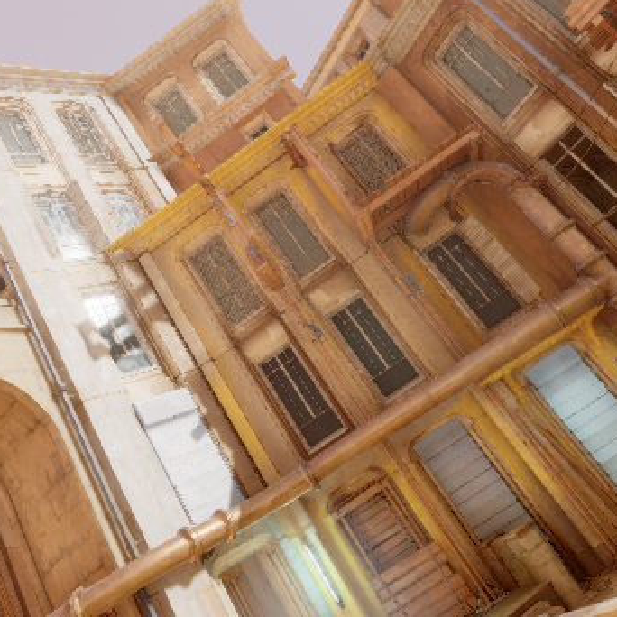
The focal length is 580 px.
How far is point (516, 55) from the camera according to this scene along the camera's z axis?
547 inches

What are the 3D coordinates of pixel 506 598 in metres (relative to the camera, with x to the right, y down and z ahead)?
(3.90, 5.82, 12.19)

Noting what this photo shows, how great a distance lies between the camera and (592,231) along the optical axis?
43.4ft

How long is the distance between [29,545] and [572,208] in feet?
47.7

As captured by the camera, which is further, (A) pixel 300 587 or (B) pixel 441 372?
(B) pixel 441 372

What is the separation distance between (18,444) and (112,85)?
45.5 feet

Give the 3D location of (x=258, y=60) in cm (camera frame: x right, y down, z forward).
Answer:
(-182, -869, 1998)

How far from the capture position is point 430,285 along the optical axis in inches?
578

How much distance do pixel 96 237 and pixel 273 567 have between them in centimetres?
1003

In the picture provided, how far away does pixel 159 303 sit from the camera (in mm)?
15772

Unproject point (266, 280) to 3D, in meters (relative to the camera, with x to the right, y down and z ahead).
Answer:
(-1.13, -0.71, 14.42)

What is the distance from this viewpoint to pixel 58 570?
12.2m

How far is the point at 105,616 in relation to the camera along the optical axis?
36.5 feet

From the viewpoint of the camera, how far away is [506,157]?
569 inches

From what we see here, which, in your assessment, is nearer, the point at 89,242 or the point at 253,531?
the point at 253,531

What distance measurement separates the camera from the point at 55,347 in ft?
43.3

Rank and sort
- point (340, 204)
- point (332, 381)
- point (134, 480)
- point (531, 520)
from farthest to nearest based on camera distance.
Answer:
point (340, 204)
point (332, 381)
point (531, 520)
point (134, 480)

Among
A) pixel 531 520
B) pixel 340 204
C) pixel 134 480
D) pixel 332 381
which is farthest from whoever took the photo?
pixel 340 204

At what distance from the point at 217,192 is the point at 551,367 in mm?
9429

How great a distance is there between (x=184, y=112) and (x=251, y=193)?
655 cm

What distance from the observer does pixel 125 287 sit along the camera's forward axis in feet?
51.4

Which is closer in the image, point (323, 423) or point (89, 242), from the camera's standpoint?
point (323, 423)

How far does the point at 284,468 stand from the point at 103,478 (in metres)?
4.33
